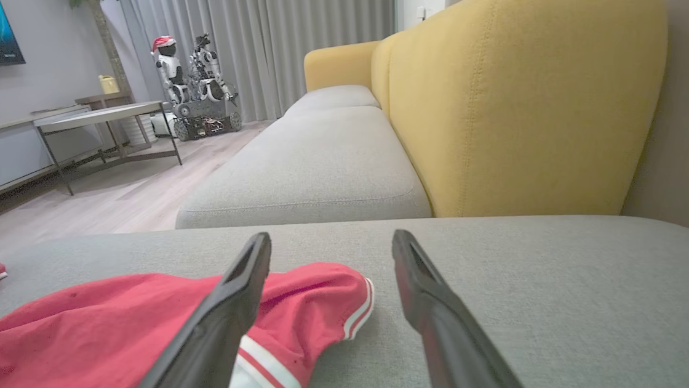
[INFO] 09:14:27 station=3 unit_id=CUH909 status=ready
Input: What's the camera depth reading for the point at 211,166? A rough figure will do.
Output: 216 centimeters
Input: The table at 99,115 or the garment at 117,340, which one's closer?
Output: The garment
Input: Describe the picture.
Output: Two dark gripper fingers reach over a red and white garment on a grey and yellow sofa, with a table, curtains and robots in the background.
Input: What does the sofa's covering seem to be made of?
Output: It seems to be made of woven fabric.
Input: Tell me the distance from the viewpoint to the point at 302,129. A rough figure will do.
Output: 111 centimeters
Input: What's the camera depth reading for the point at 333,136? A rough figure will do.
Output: 96 centimeters
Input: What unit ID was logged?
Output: The logged unit ID is CUH909.
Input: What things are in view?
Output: There's a sofa, a red garment, gripper fingers, a low table, curtains and robots.
